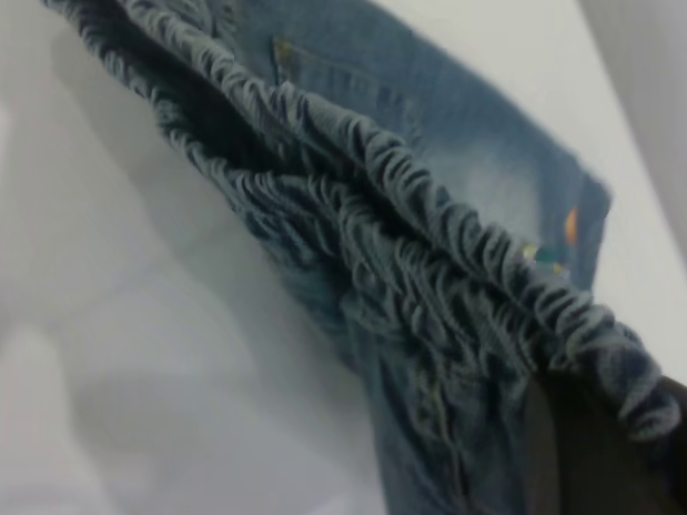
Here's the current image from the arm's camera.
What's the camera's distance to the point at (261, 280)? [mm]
About 348 mm
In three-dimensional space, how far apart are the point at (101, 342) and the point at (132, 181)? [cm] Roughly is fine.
About 7 cm
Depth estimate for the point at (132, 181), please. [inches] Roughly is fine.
About 12 in
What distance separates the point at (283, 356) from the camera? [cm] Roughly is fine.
About 36 cm
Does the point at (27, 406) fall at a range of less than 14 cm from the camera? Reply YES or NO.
NO
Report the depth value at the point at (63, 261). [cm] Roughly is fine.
About 28 cm
